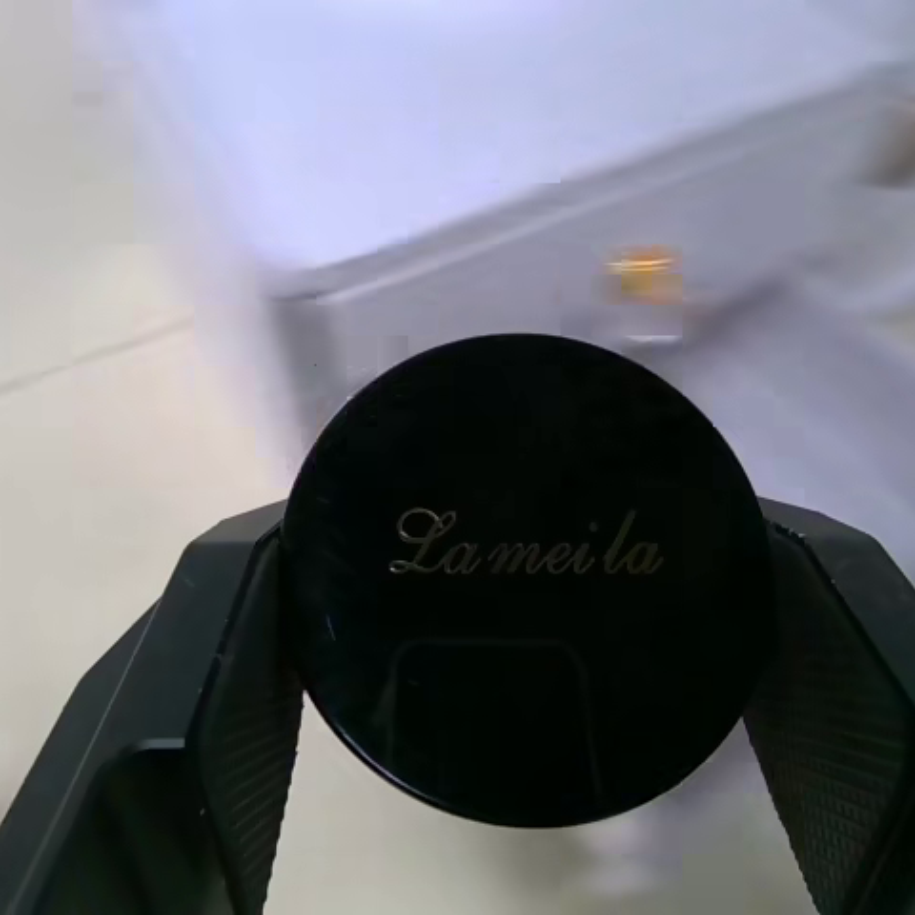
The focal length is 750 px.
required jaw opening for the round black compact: 1.9 in
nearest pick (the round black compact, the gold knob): The round black compact
